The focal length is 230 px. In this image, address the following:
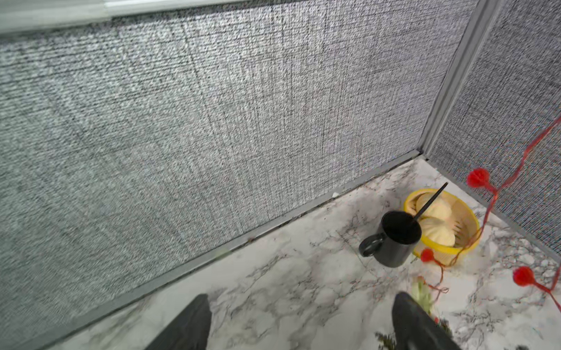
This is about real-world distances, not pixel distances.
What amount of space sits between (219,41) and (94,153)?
0.23 metres

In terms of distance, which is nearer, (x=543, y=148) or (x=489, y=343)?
(x=489, y=343)

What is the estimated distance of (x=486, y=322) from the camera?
1.385 ft

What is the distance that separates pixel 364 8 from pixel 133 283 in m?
0.68

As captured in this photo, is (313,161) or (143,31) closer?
(143,31)

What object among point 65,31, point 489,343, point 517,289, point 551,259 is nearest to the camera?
point 65,31

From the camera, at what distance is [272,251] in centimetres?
54.0

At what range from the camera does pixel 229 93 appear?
1.260 feet

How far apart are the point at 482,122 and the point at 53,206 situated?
92.7 cm

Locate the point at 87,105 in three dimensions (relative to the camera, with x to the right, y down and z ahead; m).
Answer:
(-0.241, -0.082, 0.311)

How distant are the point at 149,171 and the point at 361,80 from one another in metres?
0.44

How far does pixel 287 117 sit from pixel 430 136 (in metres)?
0.55

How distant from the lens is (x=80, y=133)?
0.33 m

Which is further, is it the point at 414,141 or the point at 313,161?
the point at 414,141

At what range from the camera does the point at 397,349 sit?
6.9 cm

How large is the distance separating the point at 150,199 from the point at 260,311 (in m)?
0.28

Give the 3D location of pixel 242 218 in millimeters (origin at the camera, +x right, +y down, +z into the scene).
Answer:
(-89, 100, 576)

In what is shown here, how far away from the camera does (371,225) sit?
57.0 cm

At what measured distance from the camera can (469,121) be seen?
0.62 meters

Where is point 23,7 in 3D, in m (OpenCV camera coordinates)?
(-0.240, -0.148, 0.238)

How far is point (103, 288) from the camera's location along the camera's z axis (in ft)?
1.64

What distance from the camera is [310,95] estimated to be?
45.8cm

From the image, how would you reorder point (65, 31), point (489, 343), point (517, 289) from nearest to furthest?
point (65, 31) < point (489, 343) < point (517, 289)
